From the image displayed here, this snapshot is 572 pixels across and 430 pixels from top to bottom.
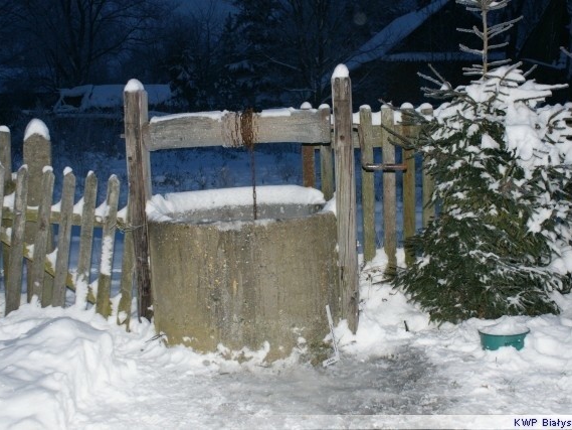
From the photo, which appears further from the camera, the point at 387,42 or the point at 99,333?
the point at 387,42

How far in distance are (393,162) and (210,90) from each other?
68.3 feet

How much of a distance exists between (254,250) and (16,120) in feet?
64.4

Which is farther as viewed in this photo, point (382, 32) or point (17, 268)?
point (382, 32)

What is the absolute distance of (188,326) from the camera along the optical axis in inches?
176

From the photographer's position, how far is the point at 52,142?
17.3 metres

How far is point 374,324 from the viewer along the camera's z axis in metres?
4.80

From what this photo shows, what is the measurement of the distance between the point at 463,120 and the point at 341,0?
14.8 meters

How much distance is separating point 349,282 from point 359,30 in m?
15.3

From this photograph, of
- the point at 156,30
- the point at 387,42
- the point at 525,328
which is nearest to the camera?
the point at 525,328

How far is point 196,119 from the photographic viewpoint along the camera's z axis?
184 inches

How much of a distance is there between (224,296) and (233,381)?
1.90 ft

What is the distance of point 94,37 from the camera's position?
39916 mm

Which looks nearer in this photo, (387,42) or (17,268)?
(17,268)

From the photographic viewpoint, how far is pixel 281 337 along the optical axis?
4398mm

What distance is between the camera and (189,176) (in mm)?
13244

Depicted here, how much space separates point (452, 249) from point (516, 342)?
2.94ft

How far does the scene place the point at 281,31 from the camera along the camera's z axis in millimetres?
17969

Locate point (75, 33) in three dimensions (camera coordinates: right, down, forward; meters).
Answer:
(-13.27, -11.43, 38.98)

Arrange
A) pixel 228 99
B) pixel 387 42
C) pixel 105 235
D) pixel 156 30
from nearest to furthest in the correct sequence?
pixel 105 235, pixel 387 42, pixel 228 99, pixel 156 30

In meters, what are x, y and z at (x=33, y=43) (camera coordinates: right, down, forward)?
(-16.97, -11.49, 41.51)

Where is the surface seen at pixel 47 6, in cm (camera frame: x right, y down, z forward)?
(-1466, -1281, 3798)

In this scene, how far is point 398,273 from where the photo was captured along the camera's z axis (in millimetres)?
5312
